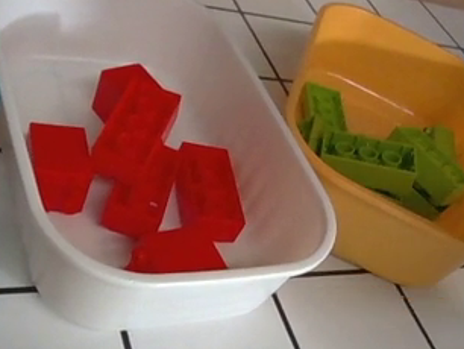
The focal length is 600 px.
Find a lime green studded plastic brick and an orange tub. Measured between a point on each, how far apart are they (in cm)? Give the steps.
Lime green studded plastic brick: at (442, 179), depth ≈ 41.0 cm
Orange tub: at (395, 78), depth ≈ 52.5 cm
Offset in the image plane ≈ 10.4 cm
Depth offset = 52.5 − 41.0 = 11.5 cm
Distance = √(offset in the image plane² + depth offset²) = √(10.4² + 11.5²) = 15.5 cm
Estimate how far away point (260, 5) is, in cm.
59.0
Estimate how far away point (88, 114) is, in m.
0.400
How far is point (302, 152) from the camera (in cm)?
34.3
